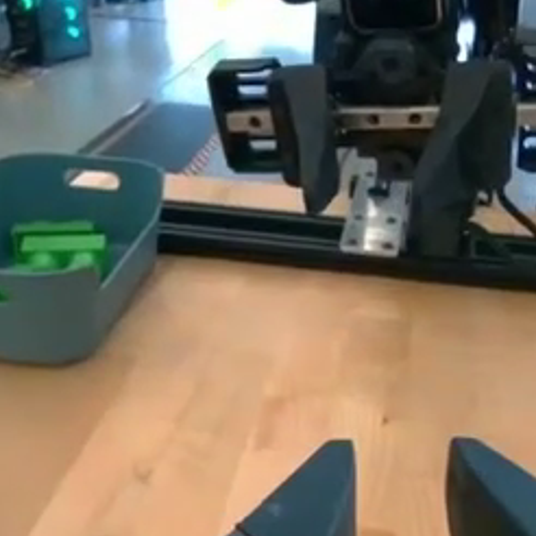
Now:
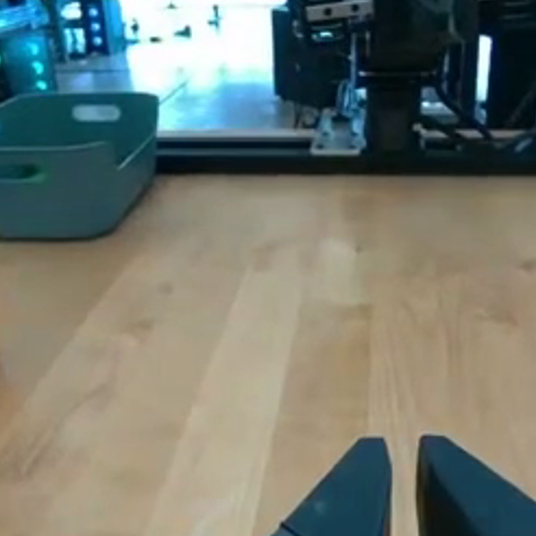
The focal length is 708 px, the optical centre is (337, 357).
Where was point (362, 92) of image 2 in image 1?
[405, 184]
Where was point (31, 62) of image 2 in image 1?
[64, 6]
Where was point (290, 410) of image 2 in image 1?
out of view
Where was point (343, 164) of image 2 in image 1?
[377, 265]
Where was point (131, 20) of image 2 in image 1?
out of view
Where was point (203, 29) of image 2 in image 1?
out of view
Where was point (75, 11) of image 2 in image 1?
out of view
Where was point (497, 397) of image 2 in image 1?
out of view
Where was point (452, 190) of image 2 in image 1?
[503, 317]
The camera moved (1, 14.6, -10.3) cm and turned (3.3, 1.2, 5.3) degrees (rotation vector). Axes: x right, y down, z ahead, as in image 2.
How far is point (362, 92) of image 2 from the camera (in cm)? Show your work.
In image 1: (405, 184)
Lens distortion: small
Corrected for the turn = (405, 184) rotated by (-3.3, -1.2, -5.3) degrees = (375, 222)
Disparity in y = 222 - 92 = 130 px
Pixels from centre = 222 - 357 = -135 px
Depth = (focal length · move down - pixels from centre · move ahead) / disparity = (708 · 14.6 - (-135) · (-10.3)) / 130 = (10336.8 - 1390.5) / 130 = 8946.3 / 130 = 68.8 cm
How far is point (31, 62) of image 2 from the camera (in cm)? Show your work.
In image 1: (64, 6)
Lens distortion: small
Corrected for the turn = (64, 6) rotated by (-3.3, -1.2, -5.3) degrees = (25, 79)
Disparity in y = 79 - 62 = 17 px
Pixels from centre = 79 - 357 = -278 px
Depth = (focal length · move down - pixels from centre · move ahead) / disparity = (708 · 14.6 - (-278) · (-10.3)) / 17 = (10336.8 - 2863.4) / 17 = 7473.4 / 17 = 439.6 cm
